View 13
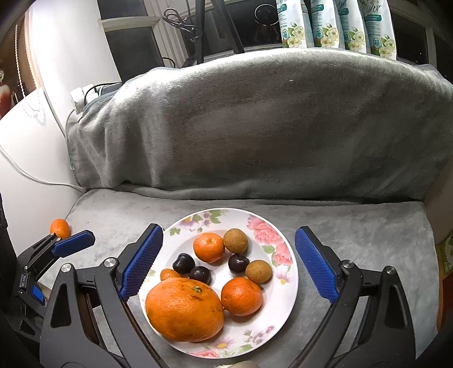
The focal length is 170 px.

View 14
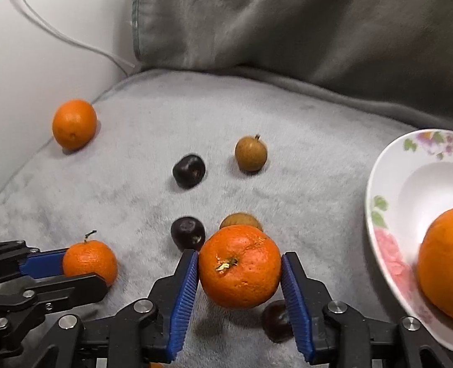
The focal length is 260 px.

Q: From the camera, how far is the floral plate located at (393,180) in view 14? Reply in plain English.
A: Measured from the camera, the floral plate located at (393,180) in view 14 is 5.9 in away.
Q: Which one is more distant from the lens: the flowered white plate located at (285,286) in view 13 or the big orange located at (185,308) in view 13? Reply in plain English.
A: Between the flowered white plate located at (285,286) in view 13 and the big orange located at (185,308) in view 13, the object deeper in the scene is the flowered white plate.
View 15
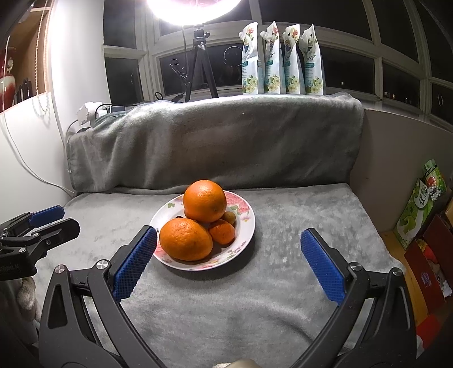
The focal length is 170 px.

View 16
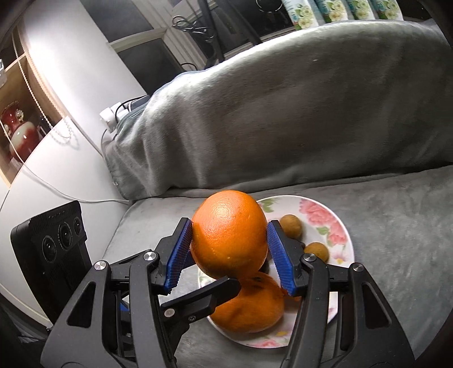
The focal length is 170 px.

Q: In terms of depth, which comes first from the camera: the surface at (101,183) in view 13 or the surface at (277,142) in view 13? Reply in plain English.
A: Between the surface at (101,183) in view 13 and the surface at (277,142) in view 13, the one that comes first in depth is the surface at (277,142) in view 13.
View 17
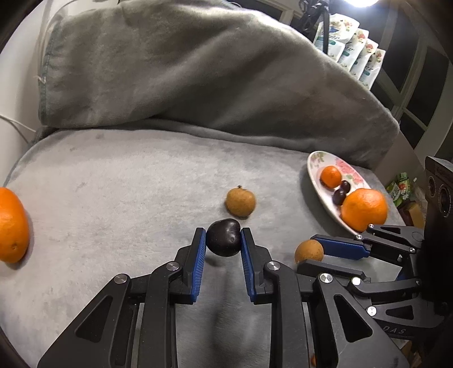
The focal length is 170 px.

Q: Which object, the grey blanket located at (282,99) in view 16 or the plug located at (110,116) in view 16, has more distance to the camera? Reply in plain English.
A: Of the grey blanket located at (282,99) in view 16 and the plug located at (110,116) in view 16, the one with the larger depth is the plug.
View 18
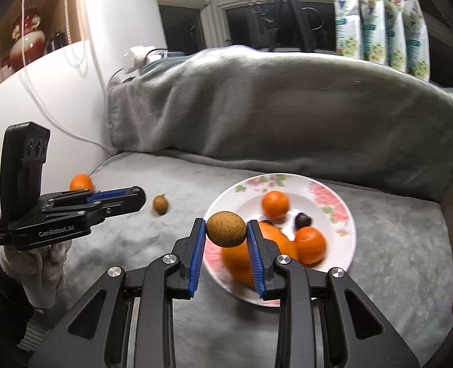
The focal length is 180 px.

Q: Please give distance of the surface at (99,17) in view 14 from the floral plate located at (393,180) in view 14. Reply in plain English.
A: Taking depth into account, the surface at (99,17) in view 14 and the floral plate located at (393,180) in view 14 are 18.5 in apart.
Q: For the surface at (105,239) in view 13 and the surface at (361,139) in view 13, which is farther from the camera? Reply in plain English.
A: Depth comparison of the surface at (105,239) in view 13 and the surface at (361,139) in view 13: the farther is the surface at (105,239) in view 13.
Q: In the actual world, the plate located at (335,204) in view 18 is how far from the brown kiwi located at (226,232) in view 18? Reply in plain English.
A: Going straight from the plate located at (335,204) in view 18 to the brown kiwi located at (226,232) in view 18 covers 6.4 in.
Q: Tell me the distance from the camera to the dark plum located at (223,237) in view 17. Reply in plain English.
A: The dark plum located at (223,237) in view 17 appears at a camera distance of 4.4 in.
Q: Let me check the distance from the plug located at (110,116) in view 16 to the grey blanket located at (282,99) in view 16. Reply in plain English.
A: The grey blanket located at (282,99) in view 16 lies at a distance from the plug located at (110,116) in view 16 of about 14.5 in.
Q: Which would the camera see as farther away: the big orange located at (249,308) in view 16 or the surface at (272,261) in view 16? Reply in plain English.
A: Between the big orange located at (249,308) in view 16 and the surface at (272,261) in view 16, the greater distance from the camera belongs to the surface at (272,261) in view 16.
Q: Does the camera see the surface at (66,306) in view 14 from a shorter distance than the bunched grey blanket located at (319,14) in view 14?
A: Yes.
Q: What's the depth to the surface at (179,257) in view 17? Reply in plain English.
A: The surface at (179,257) in view 17 has a depth from the camera of 3.5 in.
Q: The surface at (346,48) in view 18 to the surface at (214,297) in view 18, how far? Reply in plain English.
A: distance from the surface at (346,48) in view 18 to the surface at (214,297) in view 18 is roughly 19.4 in
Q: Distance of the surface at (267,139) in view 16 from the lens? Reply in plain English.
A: Seen from the camera, the surface at (267,139) in view 16 lies at a depth of 8.2 in.
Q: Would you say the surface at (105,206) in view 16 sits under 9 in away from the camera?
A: No.
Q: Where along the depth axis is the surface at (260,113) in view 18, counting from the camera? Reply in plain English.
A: The estimated depth of the surface at (260,113) in view 18 from the camera is 9.9 in.
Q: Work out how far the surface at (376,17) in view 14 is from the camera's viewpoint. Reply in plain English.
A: The depth of the surface at (376,17) in view 14 is 6.8 in.
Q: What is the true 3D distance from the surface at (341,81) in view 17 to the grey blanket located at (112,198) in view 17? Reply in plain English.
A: In the real scene, the surface at (341,81) in view 17 and the grey blanket located at (112,198) in view 17 are separated by 14.8 in, point to point.
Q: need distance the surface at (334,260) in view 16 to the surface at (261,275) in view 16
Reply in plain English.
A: The 3D distance between the surface at (334,260) in view 16 and the surface at (261,275) in view 16 comes to 2.9 in.
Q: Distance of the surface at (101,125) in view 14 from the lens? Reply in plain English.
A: The z-distance from the camera to the surface at (101,125) in view 14 is 12.7 in.
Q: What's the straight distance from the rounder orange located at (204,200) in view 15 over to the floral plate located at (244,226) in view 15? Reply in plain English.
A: Taking depth into account, the rounder orange located at (204,200) in view 15 and the floral plate located at (244,226) in view 15 are 3.1 in apart.
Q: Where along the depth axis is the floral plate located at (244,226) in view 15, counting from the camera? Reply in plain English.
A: Looking through the camera, the floral plate located at (244,226) in view 15 is about 10.3 in away.
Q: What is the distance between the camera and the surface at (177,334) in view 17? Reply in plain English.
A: From the lens, the surface at (177,334) in view 17 is about 3.4 in away.
